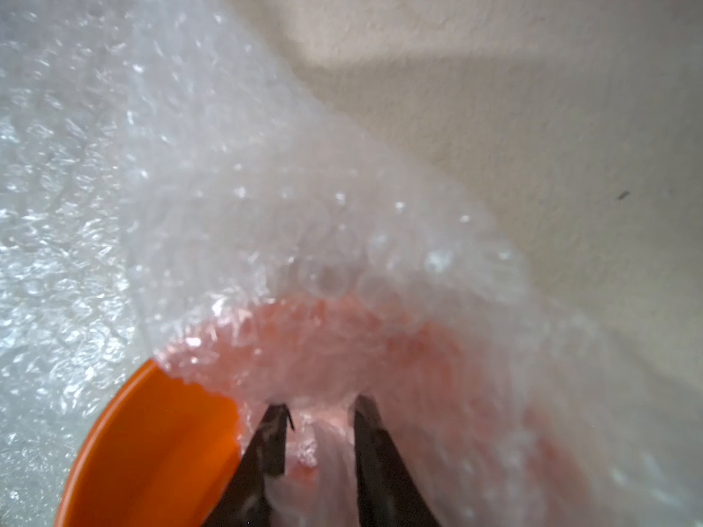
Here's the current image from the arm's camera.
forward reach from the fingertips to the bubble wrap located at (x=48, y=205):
3.4 inches
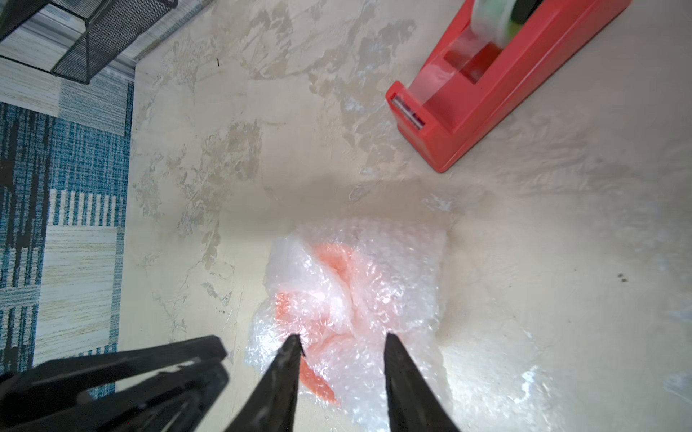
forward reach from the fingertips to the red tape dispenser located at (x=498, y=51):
4.6 inches
